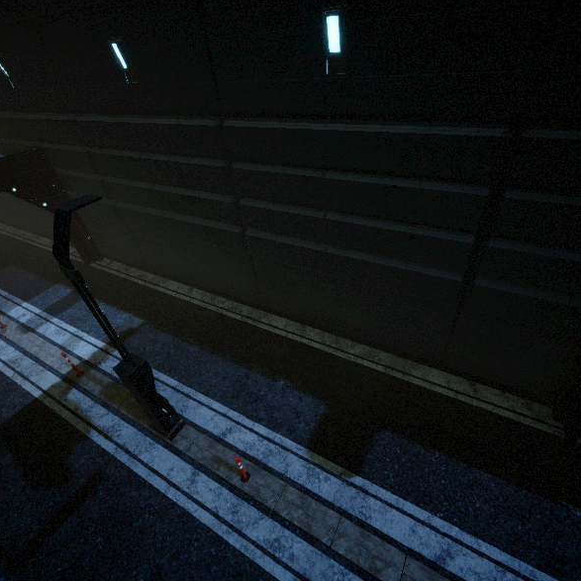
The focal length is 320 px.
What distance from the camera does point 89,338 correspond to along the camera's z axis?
10881 millimetres

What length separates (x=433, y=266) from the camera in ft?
22.5

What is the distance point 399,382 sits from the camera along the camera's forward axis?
8.30 metres

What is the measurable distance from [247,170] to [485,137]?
5032 millimetres

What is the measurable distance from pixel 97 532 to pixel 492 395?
9285 mm

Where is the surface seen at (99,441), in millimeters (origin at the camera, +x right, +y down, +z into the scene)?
(-4701, 3742, 7872)

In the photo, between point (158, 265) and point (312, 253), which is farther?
point (158, 265)

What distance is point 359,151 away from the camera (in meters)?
6.18

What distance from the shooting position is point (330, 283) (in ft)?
29.2

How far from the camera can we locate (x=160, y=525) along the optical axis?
633 cm

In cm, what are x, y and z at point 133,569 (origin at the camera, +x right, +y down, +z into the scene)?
(-289, 514, 582)

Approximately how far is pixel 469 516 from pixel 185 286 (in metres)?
11.1

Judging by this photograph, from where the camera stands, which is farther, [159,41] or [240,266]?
[240,266]

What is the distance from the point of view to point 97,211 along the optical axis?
12.8 meters

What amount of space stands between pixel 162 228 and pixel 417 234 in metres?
8.48

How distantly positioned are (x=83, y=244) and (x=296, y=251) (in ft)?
36.1

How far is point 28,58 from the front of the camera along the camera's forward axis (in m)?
9.91

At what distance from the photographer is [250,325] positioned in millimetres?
10595

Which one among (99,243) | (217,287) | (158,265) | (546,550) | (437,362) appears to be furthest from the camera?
(99,243)

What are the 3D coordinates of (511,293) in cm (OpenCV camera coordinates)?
(443, 6, 623)

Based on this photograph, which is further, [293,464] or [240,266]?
[240,266]

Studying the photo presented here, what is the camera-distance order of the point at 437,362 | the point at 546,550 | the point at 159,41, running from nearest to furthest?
the point at 546,550 → the point at 159,41 → the point at 437,362

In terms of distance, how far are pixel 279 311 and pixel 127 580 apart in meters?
7.33
